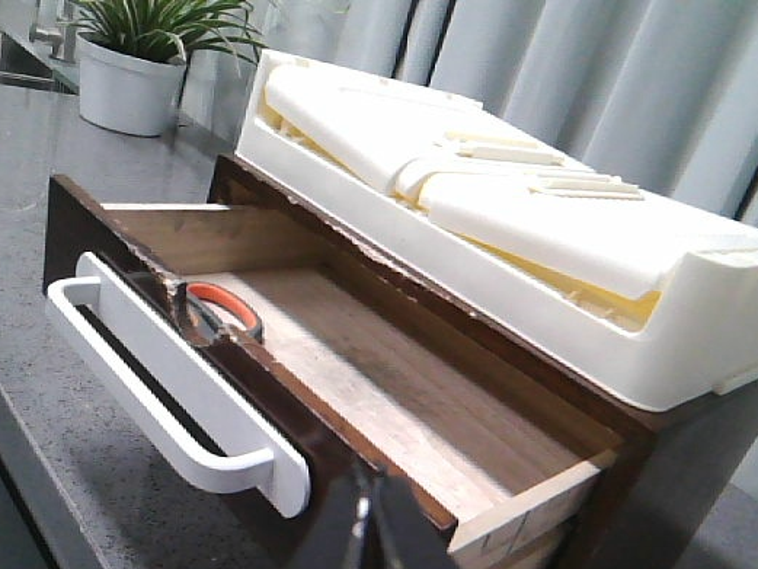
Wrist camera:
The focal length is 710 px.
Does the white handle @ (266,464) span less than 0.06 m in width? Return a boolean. True
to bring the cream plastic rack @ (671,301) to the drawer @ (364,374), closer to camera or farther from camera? Farther
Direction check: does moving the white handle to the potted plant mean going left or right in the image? Left
